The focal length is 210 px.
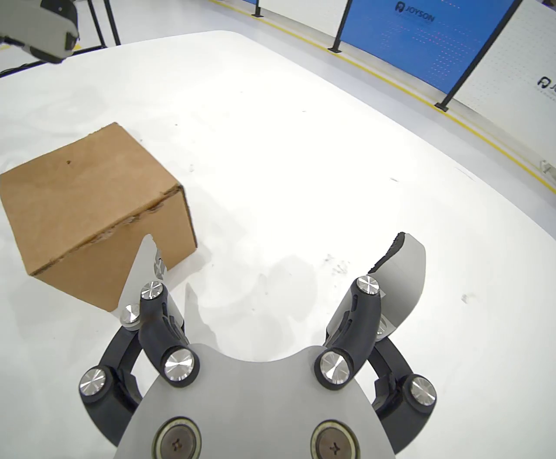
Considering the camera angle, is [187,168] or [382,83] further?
[382,83]

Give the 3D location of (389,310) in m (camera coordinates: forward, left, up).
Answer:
(0.081, -0.053, -0.034)

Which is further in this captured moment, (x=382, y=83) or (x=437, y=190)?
(x=382, y=83)

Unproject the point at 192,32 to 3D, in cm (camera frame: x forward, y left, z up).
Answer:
(208.7, 69.7, 206.4)

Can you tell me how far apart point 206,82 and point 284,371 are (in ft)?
1.420

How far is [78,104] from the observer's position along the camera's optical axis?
0.297 m

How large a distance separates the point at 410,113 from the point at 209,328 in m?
2.326

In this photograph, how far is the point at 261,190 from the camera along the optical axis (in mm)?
242

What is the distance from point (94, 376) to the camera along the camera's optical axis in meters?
0.069

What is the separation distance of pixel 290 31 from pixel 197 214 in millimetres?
3386

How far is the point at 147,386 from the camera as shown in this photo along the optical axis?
0.459 ft

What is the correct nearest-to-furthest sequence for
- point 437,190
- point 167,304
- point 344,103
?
point 167,304
point 437,190
point 344,103

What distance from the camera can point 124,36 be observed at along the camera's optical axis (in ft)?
6.236

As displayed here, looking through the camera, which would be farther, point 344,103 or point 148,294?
point 344,103

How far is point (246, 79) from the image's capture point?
1.234 ft

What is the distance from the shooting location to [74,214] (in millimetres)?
111

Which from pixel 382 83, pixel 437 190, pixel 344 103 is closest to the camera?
pixel 437 190

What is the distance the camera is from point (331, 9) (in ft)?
6.955

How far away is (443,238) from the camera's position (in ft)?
0.763

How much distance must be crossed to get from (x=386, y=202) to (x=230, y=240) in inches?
7.87

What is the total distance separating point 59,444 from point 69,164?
0.585 feet

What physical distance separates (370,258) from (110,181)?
227mm

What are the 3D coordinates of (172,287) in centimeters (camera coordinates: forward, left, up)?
(17.8, 7.4, -5.1)
